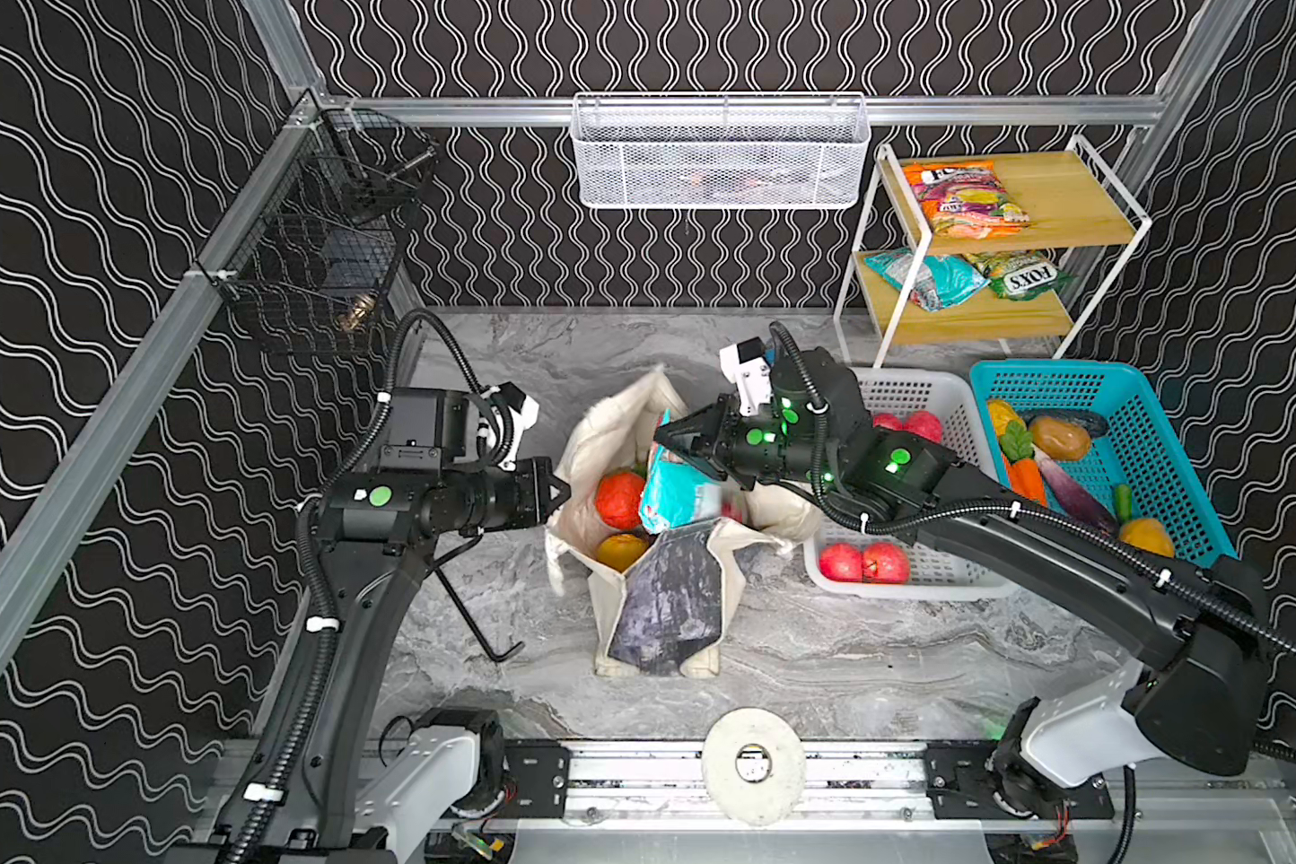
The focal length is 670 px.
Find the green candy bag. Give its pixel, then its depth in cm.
(1022, 274), 102.2 cm
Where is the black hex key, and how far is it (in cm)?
(496, 658), 85.0 cm
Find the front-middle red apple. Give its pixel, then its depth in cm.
(884, 562), 86.4 cm
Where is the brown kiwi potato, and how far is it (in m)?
(1069, 444), 1.003 m
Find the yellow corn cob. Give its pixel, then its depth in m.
(1003, 413), 1.024 m
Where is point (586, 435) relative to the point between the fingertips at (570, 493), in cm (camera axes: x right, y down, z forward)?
1.3, -6.1, 2.9
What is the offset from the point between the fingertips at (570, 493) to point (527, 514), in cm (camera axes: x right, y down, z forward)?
-2.1, 0.3, -10.4
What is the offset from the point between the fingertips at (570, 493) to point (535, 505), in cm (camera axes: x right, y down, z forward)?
-1.3, -0.6, -10.9
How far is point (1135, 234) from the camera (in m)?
0.846
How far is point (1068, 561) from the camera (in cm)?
46.8
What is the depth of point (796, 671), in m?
0.842
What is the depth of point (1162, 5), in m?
0.858
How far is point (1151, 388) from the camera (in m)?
0.986
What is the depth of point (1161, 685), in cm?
44.0
